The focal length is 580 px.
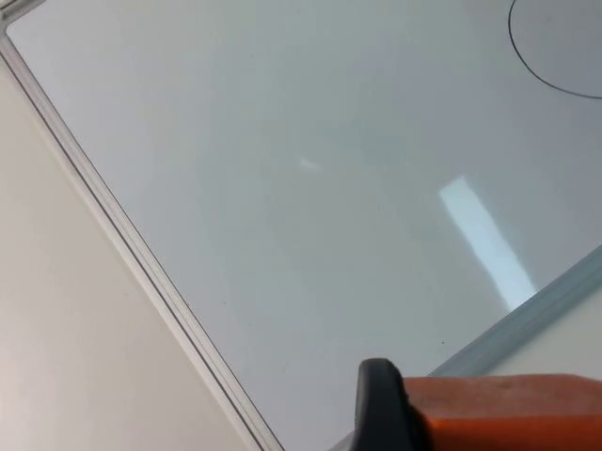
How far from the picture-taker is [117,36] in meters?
0.42

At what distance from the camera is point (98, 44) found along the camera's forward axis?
41.8cm

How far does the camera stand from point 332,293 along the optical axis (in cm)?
37.3

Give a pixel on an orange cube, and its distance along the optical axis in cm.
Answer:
(508,412), 10.4 cm

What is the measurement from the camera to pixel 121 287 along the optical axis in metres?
0.38

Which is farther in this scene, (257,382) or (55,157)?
(55,157)

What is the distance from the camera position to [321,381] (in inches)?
14.25

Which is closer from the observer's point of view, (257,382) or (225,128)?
(257,382)

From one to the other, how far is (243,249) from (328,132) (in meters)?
0.10

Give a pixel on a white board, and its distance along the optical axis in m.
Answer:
(310, 189), 0.388 m

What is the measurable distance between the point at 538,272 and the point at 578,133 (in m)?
0.10

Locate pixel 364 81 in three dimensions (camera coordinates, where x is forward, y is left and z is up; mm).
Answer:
(403, -42, 108)

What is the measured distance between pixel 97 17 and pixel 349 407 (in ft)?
1.07

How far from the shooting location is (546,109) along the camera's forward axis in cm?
39.4

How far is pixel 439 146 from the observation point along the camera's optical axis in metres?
0.39

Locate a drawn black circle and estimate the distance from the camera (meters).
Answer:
[541,70], 0.399 meters

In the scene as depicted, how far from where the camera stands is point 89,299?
0.38 meters

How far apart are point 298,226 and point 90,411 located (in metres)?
0.17

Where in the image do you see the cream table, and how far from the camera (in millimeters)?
(66, 366), 370 millimeters

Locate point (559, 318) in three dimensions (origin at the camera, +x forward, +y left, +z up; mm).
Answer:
(370, -162, -52)

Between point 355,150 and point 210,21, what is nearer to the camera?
point 355,150
